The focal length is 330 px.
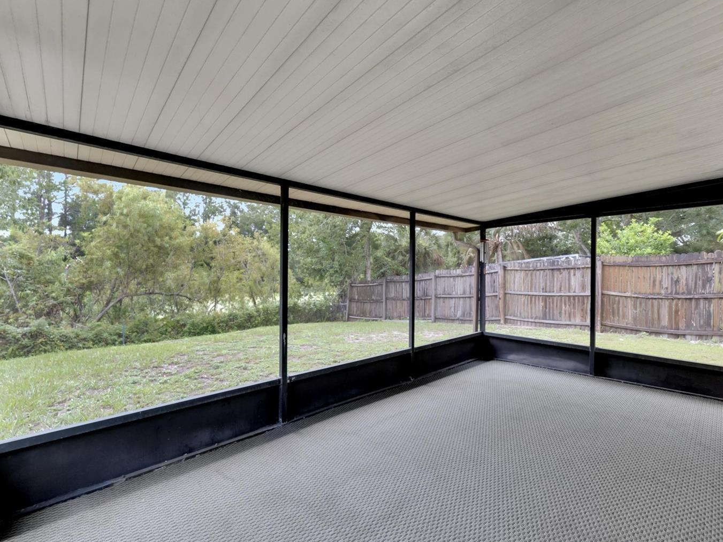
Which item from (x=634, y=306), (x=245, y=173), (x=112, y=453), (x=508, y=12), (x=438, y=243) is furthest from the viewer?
(x=438, y=243)

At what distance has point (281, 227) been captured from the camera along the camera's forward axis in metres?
3.05

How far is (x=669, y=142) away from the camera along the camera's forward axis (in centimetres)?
213

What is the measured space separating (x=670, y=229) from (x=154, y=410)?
11541 millimetres

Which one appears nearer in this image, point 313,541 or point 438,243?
point 313,541

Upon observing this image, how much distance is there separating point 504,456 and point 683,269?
478cm

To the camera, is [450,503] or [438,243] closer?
[450,503]

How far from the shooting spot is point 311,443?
8.50 ft

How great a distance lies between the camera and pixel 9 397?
319cm

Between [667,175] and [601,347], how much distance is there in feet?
7.74

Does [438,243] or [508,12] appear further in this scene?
[438,243]

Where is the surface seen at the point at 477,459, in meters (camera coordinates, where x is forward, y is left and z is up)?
(2.25, -0.83, -1.34)

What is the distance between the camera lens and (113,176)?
104 inches

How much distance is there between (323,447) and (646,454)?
2.37m

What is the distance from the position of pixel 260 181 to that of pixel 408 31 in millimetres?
2122

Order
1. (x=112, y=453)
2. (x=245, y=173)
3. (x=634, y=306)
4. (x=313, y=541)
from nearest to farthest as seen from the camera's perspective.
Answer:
(x=313, y=541) → (x=112, y=453) → (x=245, y=173) → (x=634, y=306)

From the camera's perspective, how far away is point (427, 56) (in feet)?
4.30

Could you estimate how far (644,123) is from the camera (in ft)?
6.07

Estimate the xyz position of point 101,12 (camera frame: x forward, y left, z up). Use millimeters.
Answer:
(1127, 839, 846)

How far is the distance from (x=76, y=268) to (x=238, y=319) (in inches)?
81.5

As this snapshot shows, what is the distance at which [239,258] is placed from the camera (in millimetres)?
5168

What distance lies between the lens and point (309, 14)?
1109 millimetres

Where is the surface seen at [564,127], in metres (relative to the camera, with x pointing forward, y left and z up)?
(1.92, -1.26, 0.89)
